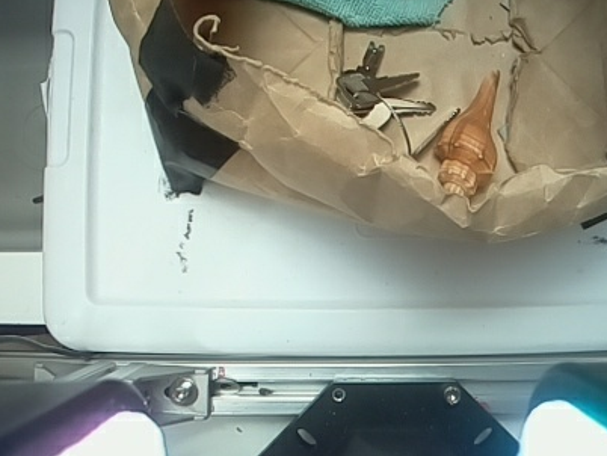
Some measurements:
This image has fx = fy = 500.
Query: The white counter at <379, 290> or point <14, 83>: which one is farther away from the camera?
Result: The more distant is point <14, 83>.
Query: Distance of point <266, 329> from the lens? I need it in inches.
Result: Around 10.8 in.
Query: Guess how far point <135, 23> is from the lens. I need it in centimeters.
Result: The depth is 17.9 cm.
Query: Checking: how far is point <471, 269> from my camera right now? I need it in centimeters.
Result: That's 26.8 cm.
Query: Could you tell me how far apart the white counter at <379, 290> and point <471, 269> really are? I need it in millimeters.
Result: Roughly 52 mm in a straight line.
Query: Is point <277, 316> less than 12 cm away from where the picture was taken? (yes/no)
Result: No.
